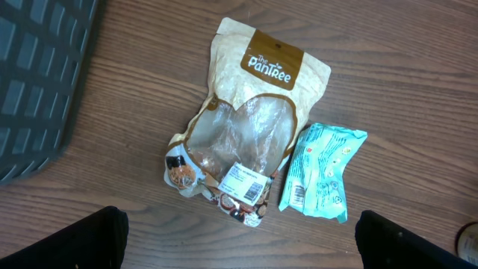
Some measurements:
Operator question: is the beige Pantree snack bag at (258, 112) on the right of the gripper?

Yes.

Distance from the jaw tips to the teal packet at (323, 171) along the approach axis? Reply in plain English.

0.172 metres forward.

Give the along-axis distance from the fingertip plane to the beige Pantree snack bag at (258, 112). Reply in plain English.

About 0.192 metres.

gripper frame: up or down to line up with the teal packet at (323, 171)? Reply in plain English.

You'd move down.

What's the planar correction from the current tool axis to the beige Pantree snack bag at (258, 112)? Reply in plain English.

Shift 0.021 metres right and 0.028 metres down.

